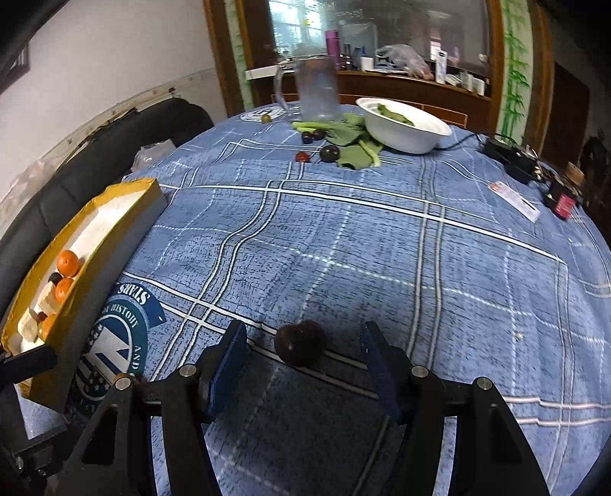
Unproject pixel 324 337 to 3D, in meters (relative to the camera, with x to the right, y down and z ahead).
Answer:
(0.013, 0.042, 0.127)

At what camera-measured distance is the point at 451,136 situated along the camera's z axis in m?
0.342

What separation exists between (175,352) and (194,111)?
1.379 meters

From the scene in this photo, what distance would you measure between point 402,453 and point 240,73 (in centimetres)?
170.0

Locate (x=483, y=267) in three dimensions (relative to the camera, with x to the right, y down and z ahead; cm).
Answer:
(15.2, 0.4, 15.3)

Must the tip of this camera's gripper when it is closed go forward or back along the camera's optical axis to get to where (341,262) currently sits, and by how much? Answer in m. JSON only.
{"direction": "forward", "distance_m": 0.044}

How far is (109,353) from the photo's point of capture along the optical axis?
0.135 meters

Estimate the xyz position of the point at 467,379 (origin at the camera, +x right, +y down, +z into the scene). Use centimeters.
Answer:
(10.1, 7.1, 10.3)

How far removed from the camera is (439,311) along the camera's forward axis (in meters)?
0.137

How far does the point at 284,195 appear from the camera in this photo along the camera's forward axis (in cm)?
23.5

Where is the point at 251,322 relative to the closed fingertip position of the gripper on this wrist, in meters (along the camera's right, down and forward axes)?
(-0.034, 0.002, 0.018)

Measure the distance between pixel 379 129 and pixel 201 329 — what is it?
1.039 feet

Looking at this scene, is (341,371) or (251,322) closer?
(341,371)

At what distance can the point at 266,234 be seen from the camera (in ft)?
0.666

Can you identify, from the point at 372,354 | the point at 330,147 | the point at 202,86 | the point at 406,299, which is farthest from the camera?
the point at 202,86

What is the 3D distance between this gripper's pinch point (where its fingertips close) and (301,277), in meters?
0.046

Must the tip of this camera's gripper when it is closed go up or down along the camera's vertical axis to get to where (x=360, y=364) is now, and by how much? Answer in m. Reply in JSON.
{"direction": "down", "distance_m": 0.022}

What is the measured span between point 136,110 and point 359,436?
1468 mm

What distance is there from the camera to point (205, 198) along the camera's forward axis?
258mm

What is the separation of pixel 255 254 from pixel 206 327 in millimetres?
71

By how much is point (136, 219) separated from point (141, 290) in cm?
9.2

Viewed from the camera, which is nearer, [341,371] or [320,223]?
[341,371]

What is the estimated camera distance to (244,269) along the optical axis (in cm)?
17.7

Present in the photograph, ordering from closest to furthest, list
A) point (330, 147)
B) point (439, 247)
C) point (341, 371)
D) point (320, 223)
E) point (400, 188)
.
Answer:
point (341, 371), point (439, 247), point (320, 223), point (400, 188), point (330, 147)

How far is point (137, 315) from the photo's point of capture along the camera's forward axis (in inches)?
6.24

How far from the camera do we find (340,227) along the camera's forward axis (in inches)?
7.77

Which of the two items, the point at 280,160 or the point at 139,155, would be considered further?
the point at 139,155
